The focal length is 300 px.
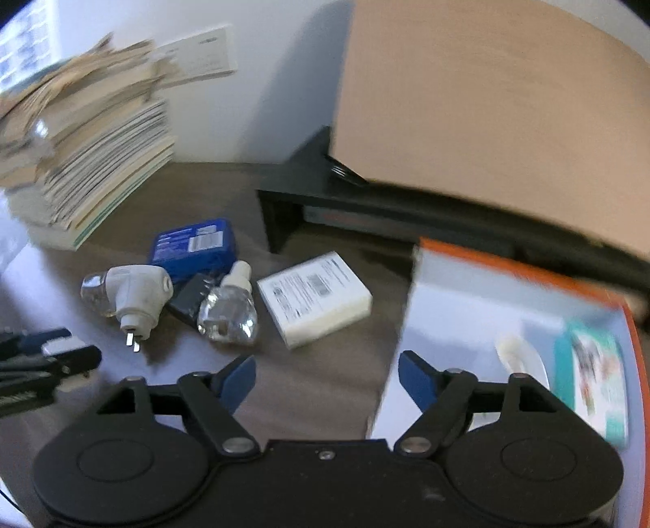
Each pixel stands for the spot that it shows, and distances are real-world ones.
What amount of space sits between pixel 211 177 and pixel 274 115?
0.14 meters

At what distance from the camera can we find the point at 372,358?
0.23 m

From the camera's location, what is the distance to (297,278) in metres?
0.26

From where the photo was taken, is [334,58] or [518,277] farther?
[334,58]

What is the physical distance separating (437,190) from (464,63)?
0.14 meters

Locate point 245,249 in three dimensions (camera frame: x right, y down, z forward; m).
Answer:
(-0.089, -0.039, 0.325)

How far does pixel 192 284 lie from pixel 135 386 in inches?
7.86

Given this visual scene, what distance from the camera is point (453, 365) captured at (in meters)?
0.22

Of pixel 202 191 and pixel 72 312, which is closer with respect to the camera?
pixel 72 312

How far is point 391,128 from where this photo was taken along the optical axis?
24.2 centimetres

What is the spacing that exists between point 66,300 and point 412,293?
40.6 cm

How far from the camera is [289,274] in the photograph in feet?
0.84

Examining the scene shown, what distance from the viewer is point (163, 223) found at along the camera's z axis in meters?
0.37

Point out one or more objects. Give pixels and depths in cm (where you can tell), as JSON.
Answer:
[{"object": "orange-rimmed tray", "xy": [523, 269], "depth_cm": 22.3}, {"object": "teal box", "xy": [597, 378]}]

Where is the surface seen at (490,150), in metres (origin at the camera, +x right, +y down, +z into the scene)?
(0.145, -0.119, 0.221)

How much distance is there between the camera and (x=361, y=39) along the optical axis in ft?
0.75

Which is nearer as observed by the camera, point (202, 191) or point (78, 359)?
point (78, 359)

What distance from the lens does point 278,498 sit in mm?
42
